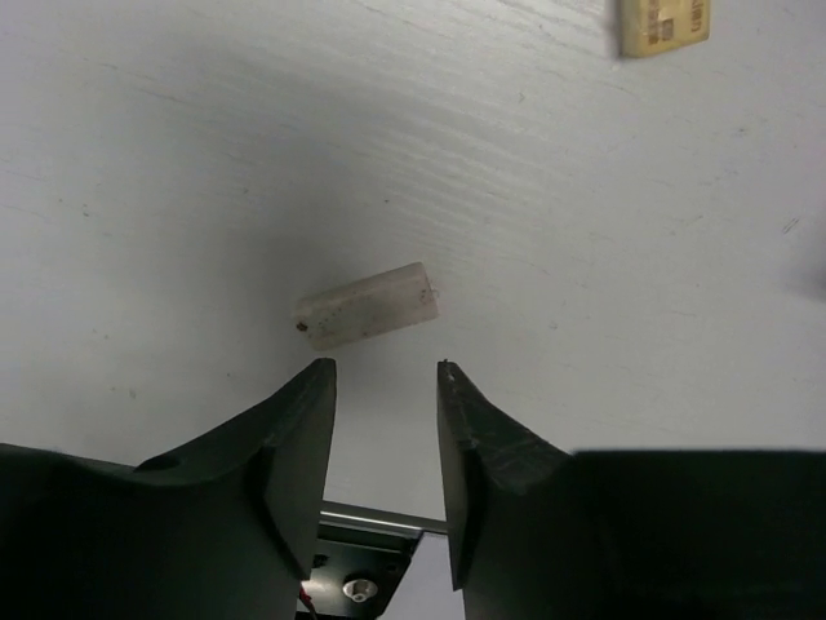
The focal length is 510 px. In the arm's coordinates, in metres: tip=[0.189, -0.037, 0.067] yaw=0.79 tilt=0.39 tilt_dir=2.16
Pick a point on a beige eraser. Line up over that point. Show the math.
Beige eraser: at (658, 26)
Where the gripper would land: (379, 295)
Error right in the picture ≈ 0.085 m
Error up in the picture ≈ 0.089 m
Picture right, in the arm's axes = (cos(yaw), sin(yaw)) = (cos(0.79), sin(0.79)) = (0.704, 0.710)
Picture up, in the arm's axes = (-sin(yaw), cos(yaw)) = (-0.710, 0.704)
Move = error right × picture right + error up × picture up = 0.085 × (0.704, 0.710) + 0.089 × (-0.710, 0.704) = (-0.003, 0.123) m
New position = tip + move = (0.189, -0.037) + (-0.003, 0.123) = (0.186, 0.086) m
Distance to move = √((-0.003)² + 0.123²) = 0.123 m
Already lined up (within 0.02 m)? 0.123 ≥ 0.02, so no
